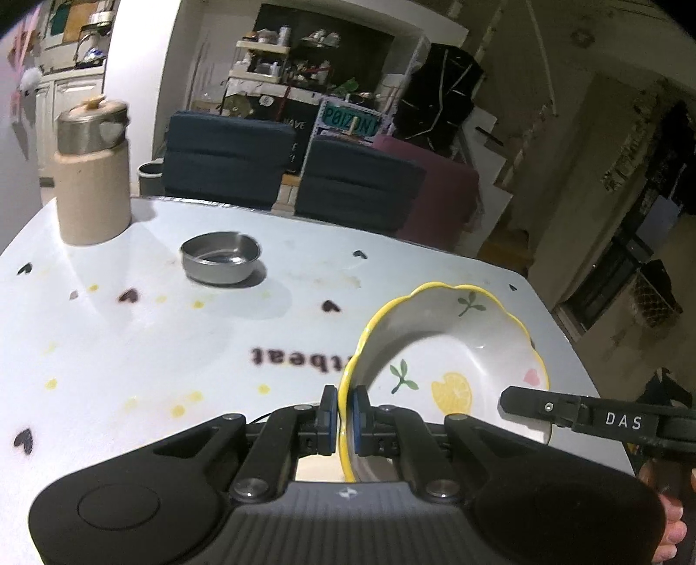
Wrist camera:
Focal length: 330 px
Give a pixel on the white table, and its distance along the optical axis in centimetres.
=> (x=131, y=348), 33 centimetres
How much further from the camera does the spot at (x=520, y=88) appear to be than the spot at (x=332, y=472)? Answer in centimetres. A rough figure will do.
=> 134
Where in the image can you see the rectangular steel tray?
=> not in frame
